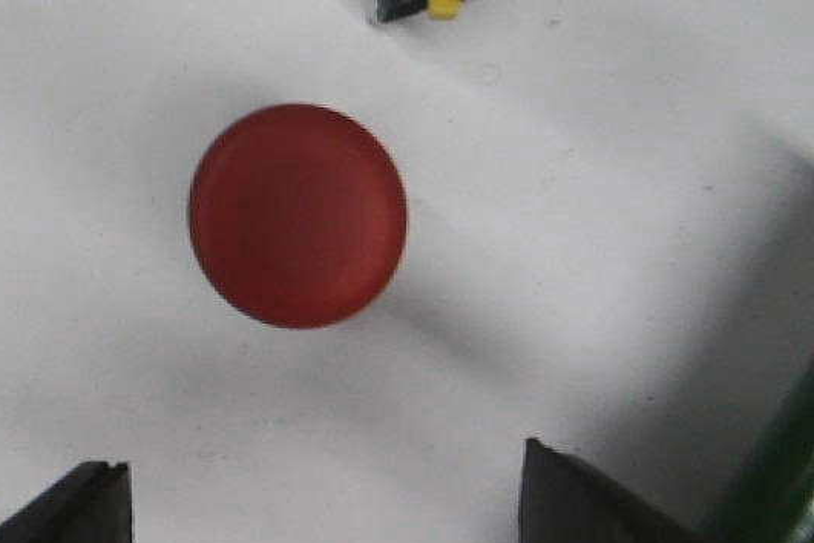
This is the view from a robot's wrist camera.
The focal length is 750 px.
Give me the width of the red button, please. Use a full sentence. The real width of the red button is roughly 3.8cm.
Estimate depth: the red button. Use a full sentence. In camera coordinates, the red button has a depth of 12.9cm.
